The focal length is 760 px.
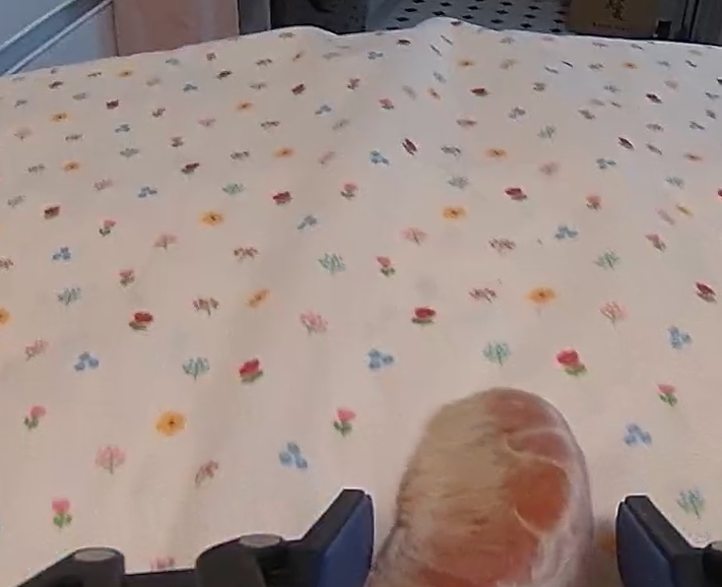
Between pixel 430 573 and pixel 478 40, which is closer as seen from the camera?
pixel 430 573

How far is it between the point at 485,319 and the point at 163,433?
3.80 inches

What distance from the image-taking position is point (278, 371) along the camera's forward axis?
20.1cm

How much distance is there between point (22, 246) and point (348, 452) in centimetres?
14.8

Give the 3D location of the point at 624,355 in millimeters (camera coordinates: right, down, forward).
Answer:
(73, 17, 203)

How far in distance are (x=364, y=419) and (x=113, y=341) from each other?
0.258ft

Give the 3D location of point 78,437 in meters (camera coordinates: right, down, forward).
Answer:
(-0.075, 0.036, 0.187)

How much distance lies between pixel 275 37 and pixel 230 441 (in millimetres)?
255

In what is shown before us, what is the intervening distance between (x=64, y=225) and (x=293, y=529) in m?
0.15

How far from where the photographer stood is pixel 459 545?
0.12m

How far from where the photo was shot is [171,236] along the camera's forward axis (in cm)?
25.1

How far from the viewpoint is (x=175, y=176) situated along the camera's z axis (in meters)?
0.28

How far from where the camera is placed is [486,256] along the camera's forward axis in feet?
0.79

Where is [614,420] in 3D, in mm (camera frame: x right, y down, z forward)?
(65, 33, 186)

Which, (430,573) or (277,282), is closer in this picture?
(430,573)

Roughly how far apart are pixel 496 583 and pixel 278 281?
0.13 meters

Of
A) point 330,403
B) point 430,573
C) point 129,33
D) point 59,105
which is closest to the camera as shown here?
point 430,573

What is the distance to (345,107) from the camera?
30.5cm

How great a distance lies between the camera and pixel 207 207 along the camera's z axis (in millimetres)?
263

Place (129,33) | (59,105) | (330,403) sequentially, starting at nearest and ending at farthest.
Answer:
(330,403), (59,105), (129,33)

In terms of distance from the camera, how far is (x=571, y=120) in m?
0.30

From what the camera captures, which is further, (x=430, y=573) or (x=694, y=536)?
(x=694, y=536)

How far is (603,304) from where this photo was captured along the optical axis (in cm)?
21.7
